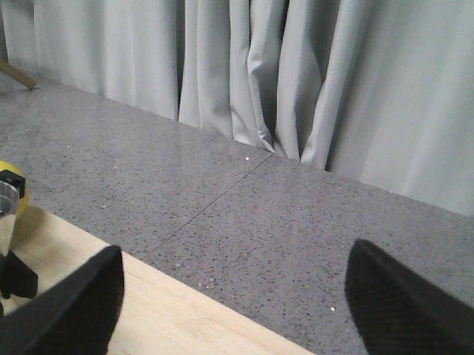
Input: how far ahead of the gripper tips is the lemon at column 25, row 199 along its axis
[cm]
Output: 20.5
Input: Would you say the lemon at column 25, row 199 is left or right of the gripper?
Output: left
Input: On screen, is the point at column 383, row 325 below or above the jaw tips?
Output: below
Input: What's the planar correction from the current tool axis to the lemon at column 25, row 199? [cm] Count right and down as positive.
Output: (-19.2, 7.1)
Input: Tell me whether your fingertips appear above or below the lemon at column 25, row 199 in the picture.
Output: below
